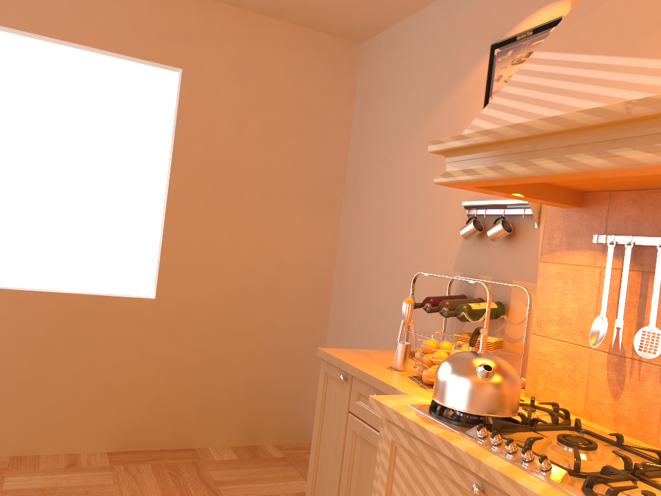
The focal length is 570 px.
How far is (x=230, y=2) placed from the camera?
342 cm

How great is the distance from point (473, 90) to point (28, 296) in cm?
254

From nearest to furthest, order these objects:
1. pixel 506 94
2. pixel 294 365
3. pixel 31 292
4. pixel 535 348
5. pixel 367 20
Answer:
pixel 506 94
pixel 535 348
pixel 31 292
pixel 367 20
pixel 294 365

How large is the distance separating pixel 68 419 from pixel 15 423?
259 millimetres

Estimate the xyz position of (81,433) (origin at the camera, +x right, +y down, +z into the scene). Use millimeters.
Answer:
(-1406, 1042, 3226)

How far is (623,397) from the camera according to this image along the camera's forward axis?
1.68m

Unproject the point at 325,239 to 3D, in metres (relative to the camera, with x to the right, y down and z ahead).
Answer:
(-0.04, -0.05, 3.81)

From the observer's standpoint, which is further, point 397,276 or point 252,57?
point 252,57

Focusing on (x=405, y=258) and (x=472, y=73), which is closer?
(x=472, y=73)

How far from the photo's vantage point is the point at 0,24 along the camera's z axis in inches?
117

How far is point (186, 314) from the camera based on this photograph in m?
3.44

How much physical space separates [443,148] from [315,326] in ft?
7.63

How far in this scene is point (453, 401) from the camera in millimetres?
1555

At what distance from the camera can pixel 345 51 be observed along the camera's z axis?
3.80 meters

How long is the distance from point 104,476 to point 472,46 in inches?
112

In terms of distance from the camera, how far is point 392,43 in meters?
3.46

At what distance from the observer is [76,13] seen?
10.2ft

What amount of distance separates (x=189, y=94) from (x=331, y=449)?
2.19 m

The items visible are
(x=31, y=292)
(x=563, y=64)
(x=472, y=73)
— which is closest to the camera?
(x=563, y=64)

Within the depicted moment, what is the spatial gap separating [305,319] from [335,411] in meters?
1.45

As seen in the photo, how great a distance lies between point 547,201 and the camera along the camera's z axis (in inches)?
72.2

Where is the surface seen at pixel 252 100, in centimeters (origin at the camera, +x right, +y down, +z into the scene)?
(-48, -91, 355)

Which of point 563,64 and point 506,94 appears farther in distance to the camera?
point 506,94
